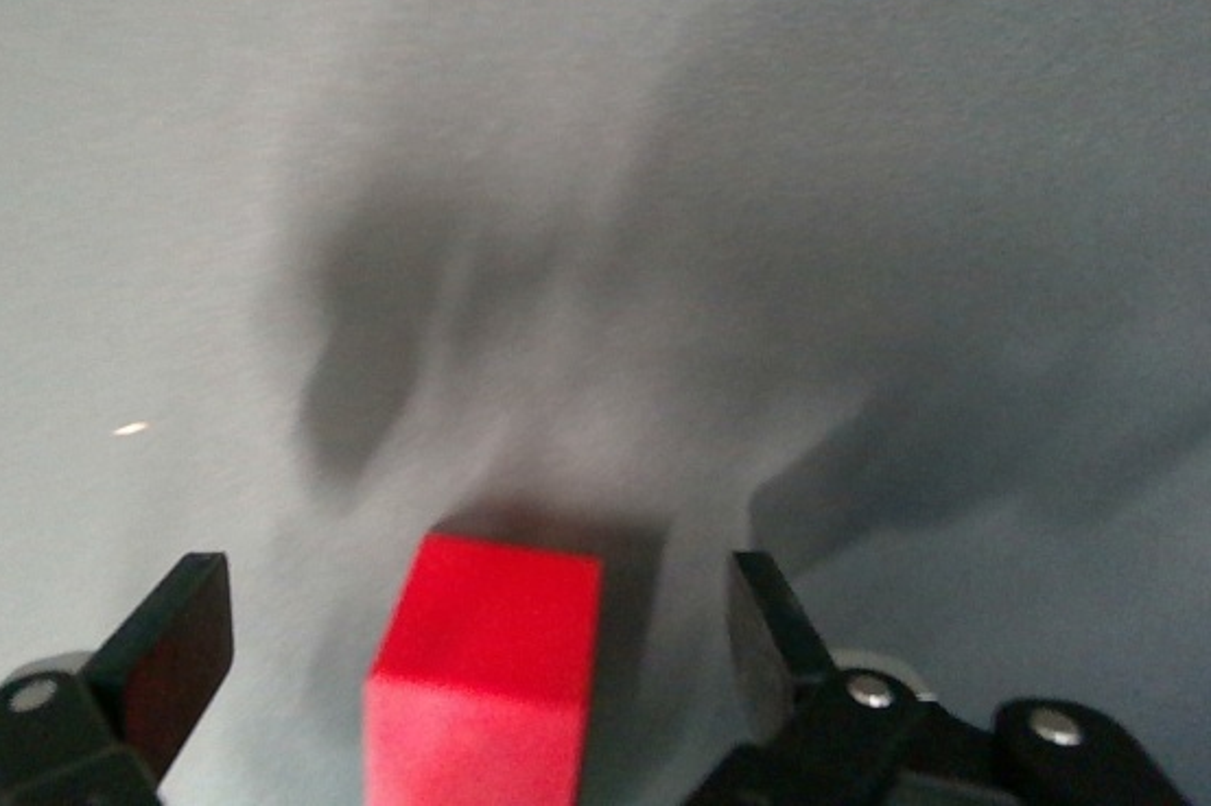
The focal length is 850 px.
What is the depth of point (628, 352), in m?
0.144
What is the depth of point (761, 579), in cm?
13.6
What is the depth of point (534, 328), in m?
0.145
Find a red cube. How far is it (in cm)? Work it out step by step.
Pixel: (479, 676)
Edge pixels: (372, 666), (589, 686)
Apparent size = √((589 − 372)² + (686 − 666)²) = 218 px
Physical size ≈ 3.5 cm
Depth = focal length × physical size / apparent size = 850 × 3.5 / 218 = 13.6 cm
